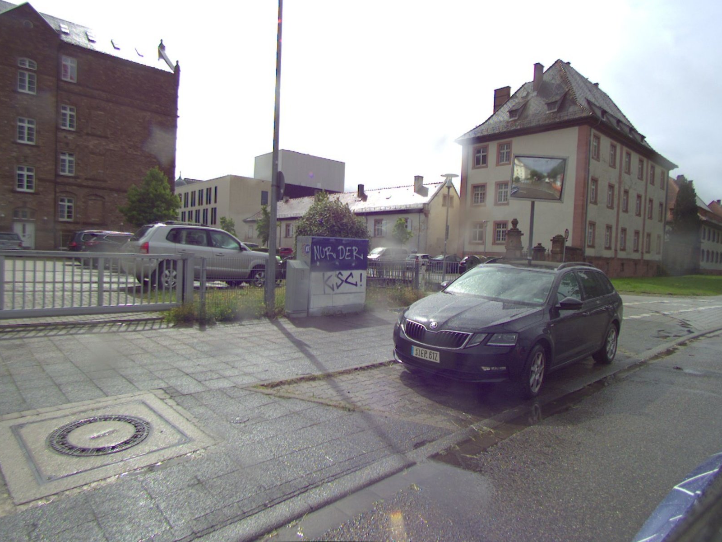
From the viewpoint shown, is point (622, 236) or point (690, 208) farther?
point (690, 208)

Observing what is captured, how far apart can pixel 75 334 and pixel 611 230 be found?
41794mm

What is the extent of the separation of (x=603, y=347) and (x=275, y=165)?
21.2 feet

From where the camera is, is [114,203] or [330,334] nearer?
[330,334]

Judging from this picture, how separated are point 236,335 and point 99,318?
253cm

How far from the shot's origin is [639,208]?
43.5m

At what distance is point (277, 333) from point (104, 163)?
3952 centimetres

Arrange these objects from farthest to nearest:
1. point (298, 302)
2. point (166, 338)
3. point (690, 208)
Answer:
1. point (690, 208)
2. point (298, 302)
3. point (166, 338)

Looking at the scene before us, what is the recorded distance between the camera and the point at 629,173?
41048 mm

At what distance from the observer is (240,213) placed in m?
78.2

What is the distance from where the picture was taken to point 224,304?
325 inches

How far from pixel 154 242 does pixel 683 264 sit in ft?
209

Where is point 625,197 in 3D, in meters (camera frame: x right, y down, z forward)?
(22.89, -6.13, 40.73)

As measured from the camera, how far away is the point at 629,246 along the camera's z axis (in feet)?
138

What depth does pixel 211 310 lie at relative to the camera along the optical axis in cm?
775

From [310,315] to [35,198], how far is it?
36.8 m

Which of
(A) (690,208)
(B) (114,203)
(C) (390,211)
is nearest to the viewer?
(B) (114,203)

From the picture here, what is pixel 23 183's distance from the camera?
34320 mm

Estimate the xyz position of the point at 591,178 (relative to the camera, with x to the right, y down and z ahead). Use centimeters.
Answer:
(1737, -675, 3528)

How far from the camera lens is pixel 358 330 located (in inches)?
317

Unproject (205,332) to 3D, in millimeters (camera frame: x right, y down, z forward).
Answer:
(-2493, 942, 7012)

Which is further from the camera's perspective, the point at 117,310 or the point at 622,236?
the point at 622,236

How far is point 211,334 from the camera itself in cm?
695
